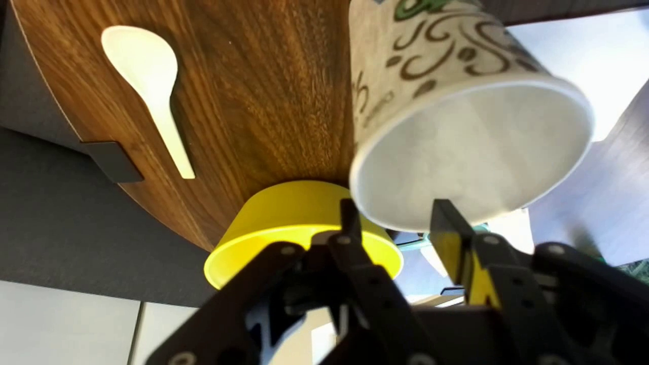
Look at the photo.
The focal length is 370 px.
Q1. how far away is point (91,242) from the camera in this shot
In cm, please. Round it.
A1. That's 119 cm.

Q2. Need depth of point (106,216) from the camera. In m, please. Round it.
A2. The camera is 1.22 m from point (106,216).

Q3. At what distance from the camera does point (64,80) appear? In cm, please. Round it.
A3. Approximately 23 cm.

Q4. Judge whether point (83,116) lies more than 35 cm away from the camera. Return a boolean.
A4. False

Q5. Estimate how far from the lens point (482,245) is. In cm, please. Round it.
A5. The camera is 12 cm from point (482,245).

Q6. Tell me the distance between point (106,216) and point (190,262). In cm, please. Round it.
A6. That's roughly 33 cm.

